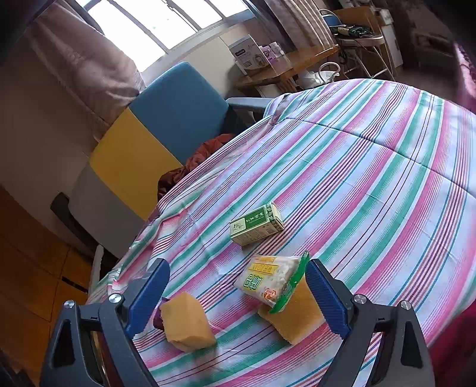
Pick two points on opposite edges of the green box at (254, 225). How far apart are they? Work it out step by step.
Actual size ≈ 4.0 cm
Edges: (249, 212), (261, 239)
Apparent size = √((261 − 249)² + (239 − 212)²) = 30 px
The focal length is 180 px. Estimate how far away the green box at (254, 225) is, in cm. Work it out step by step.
Distance = focal length × actual size ÷ apparent size = 180 × 4.0 ÷ 30 = 24.0 cm
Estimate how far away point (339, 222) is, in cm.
19.8
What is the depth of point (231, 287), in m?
0.237
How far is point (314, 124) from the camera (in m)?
0.327
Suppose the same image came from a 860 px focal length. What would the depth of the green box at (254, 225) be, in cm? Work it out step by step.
Distance = focal length × actual size ÷ apparent size = 860 × 4.0 ÷ 30 = 114.7 cm
